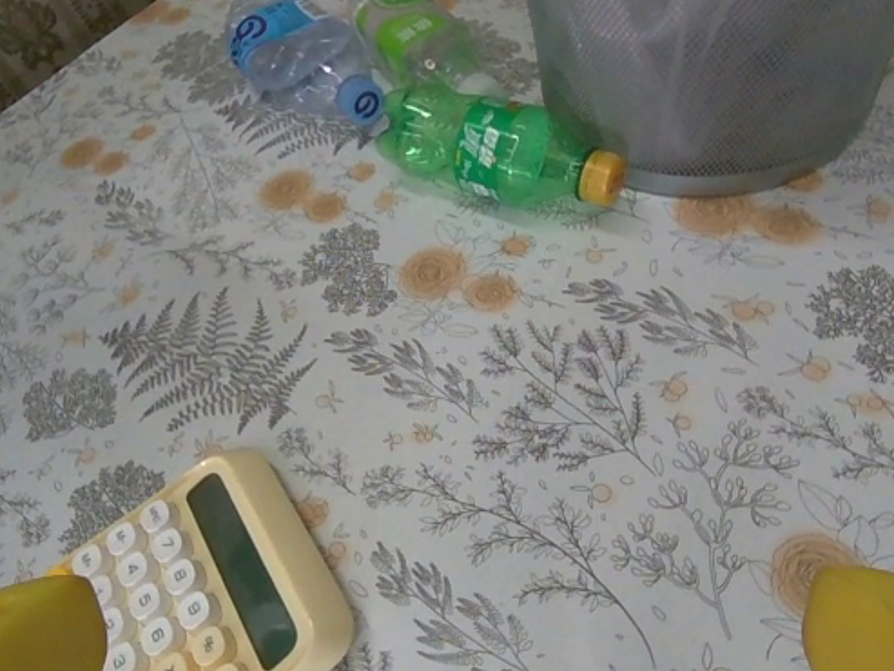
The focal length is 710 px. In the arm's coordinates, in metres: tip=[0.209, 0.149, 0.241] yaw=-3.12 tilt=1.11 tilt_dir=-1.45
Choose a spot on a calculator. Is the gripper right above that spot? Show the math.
Calculator: at (220, 599)
Going straight down, the gripper lands: below the image
Offset right in the image ≈ -0.147 m
Offset up in the image ≈ 0.075 m
Image right, in the arm's axes = (cos(yaw), sin(yaw)) = (cos(-3.12), sin(-3.12)) = (-1.000, -0.022)
Image up, in the arm's axes = (-sin(yaw), cos(yaw)) = (0.022, -1.000)
Move = offset right × image right + offset up × image up = -0.147 × (-1.000, -0.022) + 0.075 × (0.022, -1.000) = (0.149, -0.072) m
Target = tip + move = (0.209, 0.149) + (0.149, -0.072) = (0.358, 0.077) m
Length of the move = √(0.149² + (-0.072)²) = 0.165 m
Lined up (within 0.02 m)? 0.165 ≥ 0.02, so no
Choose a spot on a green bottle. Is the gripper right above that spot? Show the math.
Green bottle: at (503, 151)
Going straight down, the gripper lands: below the image
Offset right in the image ≈ 0.004 m
Offset up in the image ≈ 0.308 m
Image right, in the arm's axes = (cos(yaw), sin(yaw)) = (cos(-3.12), sin(-3.12)) = (-1.000, -0.022)
Image up, in the arm's axes = (-sin(yaw), cos(yaw)) = (0.022, -1.000)
Move = offset right × image right + offset up × image up = 0.004 × (-1.000, -0.022) + 0.308 × (0.022, -1.000) = (0.003, -0.308) m
Target = tip + move = (0.209, 0.149) + (0.003, -0.308) = (0.212, -0.159) m
Length of the move = √(0.003² + (-0.308)²) = 0.308 m
Lined up (within 0.02 m)? 0.308 ≥ 0.02, so no
